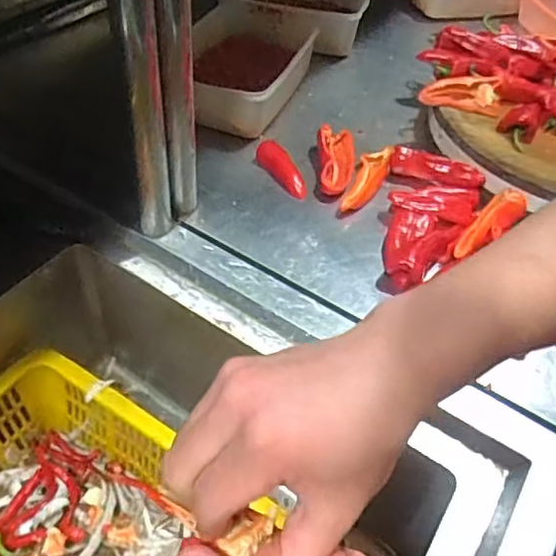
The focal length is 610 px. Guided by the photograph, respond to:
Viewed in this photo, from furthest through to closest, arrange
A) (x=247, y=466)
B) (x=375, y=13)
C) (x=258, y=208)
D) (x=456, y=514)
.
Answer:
(x=375, y=13) > (x=258, y=208) > (x=456, y=514) > (x=247, y=466)

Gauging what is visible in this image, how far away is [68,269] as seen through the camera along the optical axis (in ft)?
2.740

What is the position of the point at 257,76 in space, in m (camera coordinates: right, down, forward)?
(-0.034, -0.331, 0.982)

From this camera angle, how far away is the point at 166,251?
71.9 centimetres

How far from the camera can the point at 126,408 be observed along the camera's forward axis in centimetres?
71.0

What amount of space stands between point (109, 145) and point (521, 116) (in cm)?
57.9

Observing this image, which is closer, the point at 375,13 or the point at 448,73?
the point at 448,73

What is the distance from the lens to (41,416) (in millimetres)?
767

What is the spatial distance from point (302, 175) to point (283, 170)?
27 millimetres

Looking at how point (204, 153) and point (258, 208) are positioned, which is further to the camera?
point (204, 153)

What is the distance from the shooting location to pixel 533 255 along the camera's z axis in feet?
0.936

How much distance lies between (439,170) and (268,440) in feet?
2.100

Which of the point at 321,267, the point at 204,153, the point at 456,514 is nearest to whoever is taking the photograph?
the point at 456,514

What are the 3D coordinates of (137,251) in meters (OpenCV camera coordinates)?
(-0.166, -0.033, 0.723)

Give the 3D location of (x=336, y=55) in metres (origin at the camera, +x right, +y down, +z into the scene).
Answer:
(0.104, -0.396, 1.053)

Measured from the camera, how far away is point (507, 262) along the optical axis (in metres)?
0.287

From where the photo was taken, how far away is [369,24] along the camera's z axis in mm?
1149

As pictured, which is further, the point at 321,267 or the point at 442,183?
the point at 442,183

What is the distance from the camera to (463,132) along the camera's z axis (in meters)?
0.820

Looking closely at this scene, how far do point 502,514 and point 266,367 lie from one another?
392mm

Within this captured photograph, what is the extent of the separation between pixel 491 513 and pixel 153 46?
0.532m

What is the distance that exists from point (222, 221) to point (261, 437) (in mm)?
543

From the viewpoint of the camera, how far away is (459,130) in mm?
823
